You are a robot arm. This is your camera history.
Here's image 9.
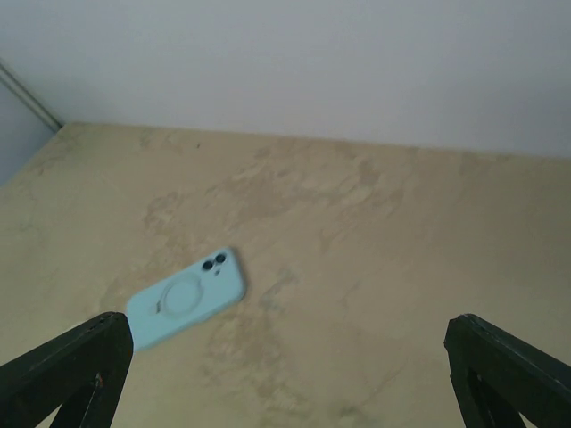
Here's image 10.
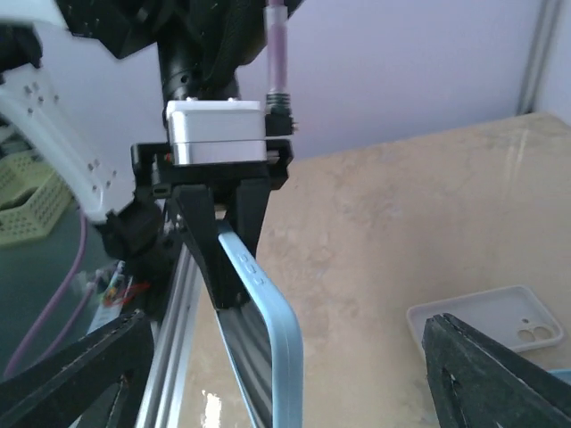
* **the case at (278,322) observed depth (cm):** 13
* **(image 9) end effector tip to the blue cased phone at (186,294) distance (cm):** 35
